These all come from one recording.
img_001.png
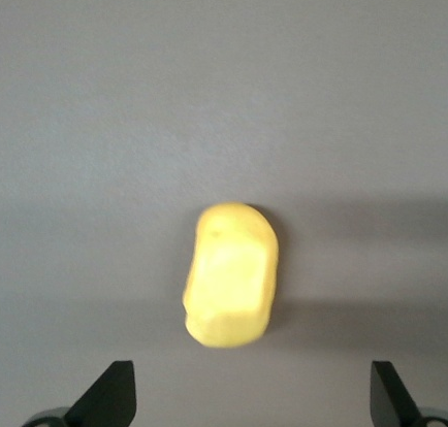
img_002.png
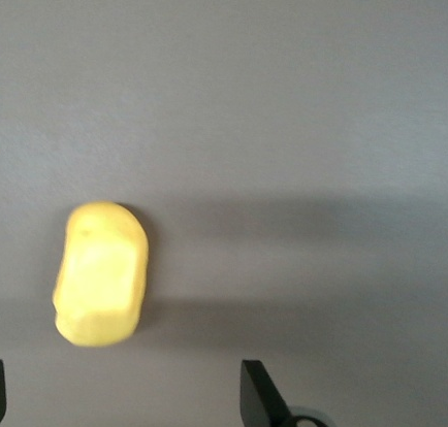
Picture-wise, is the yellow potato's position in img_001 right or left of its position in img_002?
Right.
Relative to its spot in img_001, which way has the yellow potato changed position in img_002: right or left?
Left.
